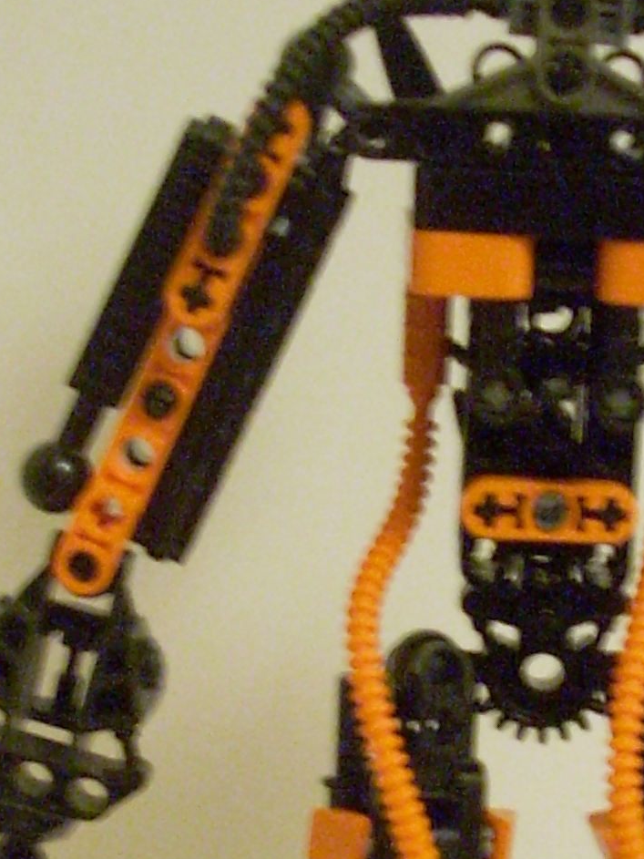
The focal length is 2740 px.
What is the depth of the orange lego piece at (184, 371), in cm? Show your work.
Opposite edges: (287, 106), (74, 597)
Actual span ≈ 6.9 cm
Span in the image = √((287 - 74)² + (597 - 106)²) = 535 px
Distance from the camera = focal length × actual span / span in the image = 2740 × 6.9 / 535 = 35.3 cm
